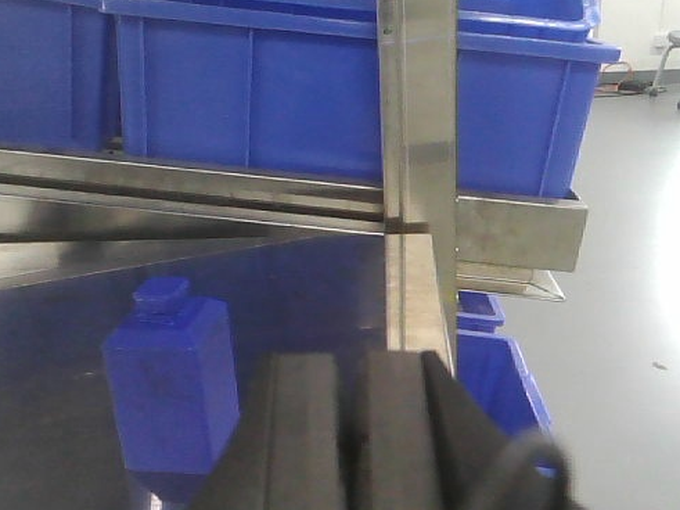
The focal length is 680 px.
> What is the distance between the camera and the vertical steel post at 412,112? (in mm) Number only.
559
> From where this photo was taken, how far away is the low blue crate at 496,373? (in mm) Number only.
1164
> Need depth of pixel 114,266 from the camera. (in mm) Number only.
556
> How far from the camera would you say pixel 659,487 is? (in mm) Number only.
1392
